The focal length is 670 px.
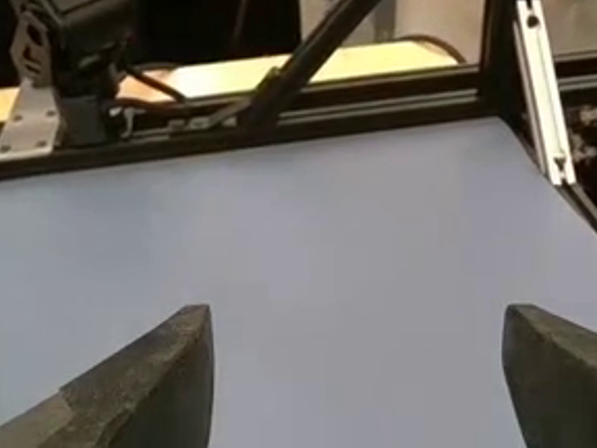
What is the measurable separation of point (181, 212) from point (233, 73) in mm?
226

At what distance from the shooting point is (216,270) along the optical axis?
0.466m

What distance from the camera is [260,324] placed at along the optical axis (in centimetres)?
42.4

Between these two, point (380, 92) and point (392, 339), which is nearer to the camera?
point (392, 339)

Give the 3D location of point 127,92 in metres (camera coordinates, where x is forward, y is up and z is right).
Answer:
(0.644, 0.126, -0.164)

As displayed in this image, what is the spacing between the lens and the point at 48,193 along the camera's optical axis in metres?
0.554

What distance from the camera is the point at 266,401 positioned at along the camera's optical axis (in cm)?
37.7

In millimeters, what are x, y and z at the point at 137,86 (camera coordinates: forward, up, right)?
(656, 134, -157)

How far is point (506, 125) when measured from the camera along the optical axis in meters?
0.592

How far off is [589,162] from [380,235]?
30.3cm

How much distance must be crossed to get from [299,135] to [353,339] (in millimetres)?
237

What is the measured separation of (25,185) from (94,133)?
72 mm

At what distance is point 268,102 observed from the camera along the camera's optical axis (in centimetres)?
57.8

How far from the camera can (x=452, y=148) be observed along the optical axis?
57.1 centimetres

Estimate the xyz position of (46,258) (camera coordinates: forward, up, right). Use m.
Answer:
(0.488, -0.025, -0.183)

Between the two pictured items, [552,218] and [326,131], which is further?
[326,131]

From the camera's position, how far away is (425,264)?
0.458m

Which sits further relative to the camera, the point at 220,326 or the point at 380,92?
the point at 380,92

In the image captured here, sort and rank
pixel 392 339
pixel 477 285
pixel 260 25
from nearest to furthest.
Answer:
pixel 392 339, pixel 477 285, pixel 260 25

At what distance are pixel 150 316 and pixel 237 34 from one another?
1.895 ft

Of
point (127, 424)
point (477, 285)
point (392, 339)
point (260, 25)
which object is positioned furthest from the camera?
point (260, 25)

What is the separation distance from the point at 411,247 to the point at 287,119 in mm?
186

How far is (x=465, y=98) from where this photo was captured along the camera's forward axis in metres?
0.608
